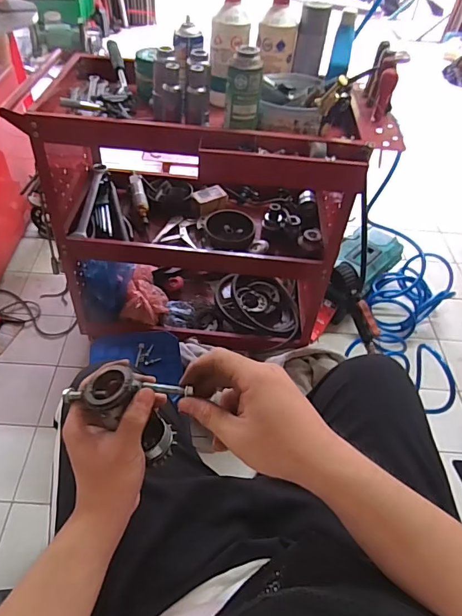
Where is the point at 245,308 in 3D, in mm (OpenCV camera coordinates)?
(42, 3, 1389)

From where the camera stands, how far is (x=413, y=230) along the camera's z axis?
2.15 meters

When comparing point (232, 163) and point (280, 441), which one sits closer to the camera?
point (280, 441)

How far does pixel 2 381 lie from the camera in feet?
4.18

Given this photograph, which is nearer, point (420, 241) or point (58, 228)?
point (58, 228)

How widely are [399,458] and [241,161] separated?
3.284ft

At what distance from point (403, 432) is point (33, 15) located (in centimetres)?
163.1

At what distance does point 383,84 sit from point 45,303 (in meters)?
1.20

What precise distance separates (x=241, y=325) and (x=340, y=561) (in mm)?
973

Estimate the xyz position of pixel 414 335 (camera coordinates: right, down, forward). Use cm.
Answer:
(63.2, 9.6, 158.7)

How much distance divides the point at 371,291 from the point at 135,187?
82.5 cm

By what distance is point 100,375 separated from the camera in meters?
0.42

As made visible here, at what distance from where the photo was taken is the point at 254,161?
4.398ft

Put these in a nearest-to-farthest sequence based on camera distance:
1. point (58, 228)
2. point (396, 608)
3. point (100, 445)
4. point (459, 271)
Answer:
point (396, 608)
point (100, 445)
point (58, 228)
point (459, 271)

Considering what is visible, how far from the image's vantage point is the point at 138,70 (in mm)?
1071

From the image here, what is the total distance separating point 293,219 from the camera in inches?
48.06

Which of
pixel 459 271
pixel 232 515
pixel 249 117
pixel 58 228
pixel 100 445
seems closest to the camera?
pixel 100 445

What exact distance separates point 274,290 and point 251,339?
0.25 meters

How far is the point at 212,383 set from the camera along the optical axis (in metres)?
0.40

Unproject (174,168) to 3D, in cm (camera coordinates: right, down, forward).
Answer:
(-24.3, -59.8, 192.6)

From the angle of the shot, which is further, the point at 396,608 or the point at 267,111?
the point at 267,111

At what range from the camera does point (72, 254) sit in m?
1.16

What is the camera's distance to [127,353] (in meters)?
1.06
